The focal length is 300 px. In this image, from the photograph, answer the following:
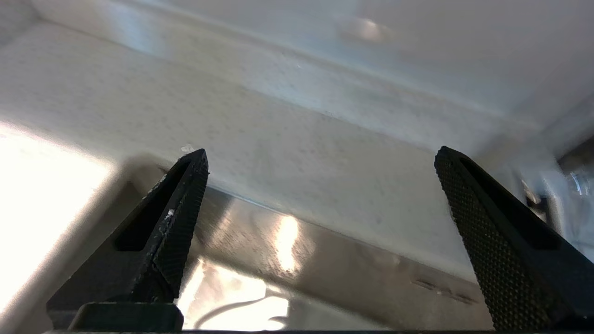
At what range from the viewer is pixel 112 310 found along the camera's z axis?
2.22 inches

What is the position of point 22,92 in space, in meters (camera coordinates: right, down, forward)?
(-0.228, -0.067, 0.249)

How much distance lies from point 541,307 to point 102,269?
9.5cm

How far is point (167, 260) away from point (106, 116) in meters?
0.214

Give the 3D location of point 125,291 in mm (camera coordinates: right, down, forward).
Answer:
(-35, 24, 62)

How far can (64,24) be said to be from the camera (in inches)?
11.63

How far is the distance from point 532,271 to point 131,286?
8.6cm

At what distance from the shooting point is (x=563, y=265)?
0.067 metres

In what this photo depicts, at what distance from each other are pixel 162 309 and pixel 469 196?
89mm

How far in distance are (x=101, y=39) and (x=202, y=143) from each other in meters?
0.166

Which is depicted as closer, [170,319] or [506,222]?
[170,319]

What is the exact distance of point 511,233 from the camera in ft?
0.246

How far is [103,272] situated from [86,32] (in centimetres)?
32.7

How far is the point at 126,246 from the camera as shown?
0.075 m

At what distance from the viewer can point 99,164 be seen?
0.217 metres

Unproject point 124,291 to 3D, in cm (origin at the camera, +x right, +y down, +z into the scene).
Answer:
(-3.6, 2.4, 6.2)

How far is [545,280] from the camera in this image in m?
0.063

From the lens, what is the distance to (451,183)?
10.7 cm

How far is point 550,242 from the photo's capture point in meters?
0.073
